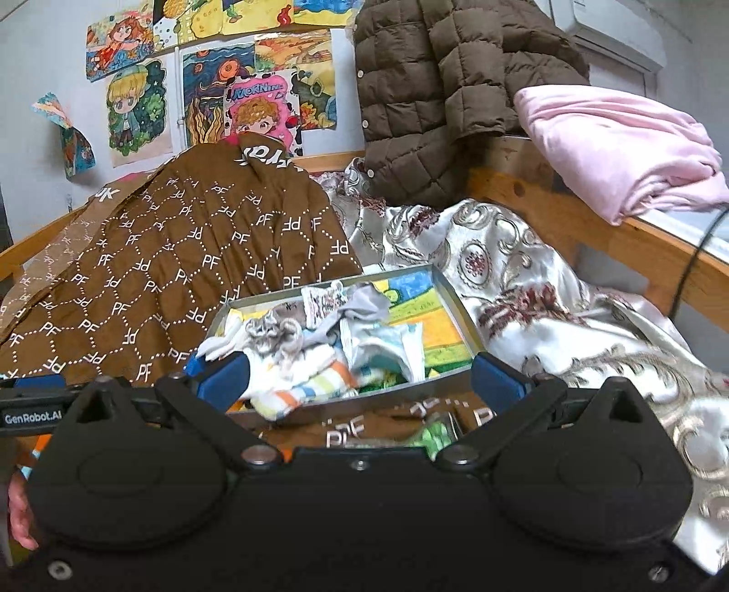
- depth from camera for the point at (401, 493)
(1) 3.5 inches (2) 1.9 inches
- (2)
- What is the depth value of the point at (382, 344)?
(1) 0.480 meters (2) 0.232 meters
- (1)
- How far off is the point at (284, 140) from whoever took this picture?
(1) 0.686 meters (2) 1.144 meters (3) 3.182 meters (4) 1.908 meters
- (2)
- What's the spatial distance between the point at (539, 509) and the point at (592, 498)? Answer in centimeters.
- 1.1 centimeters.
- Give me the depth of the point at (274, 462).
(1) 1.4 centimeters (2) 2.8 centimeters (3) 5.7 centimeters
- (3)
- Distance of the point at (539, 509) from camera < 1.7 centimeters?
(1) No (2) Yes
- (1)
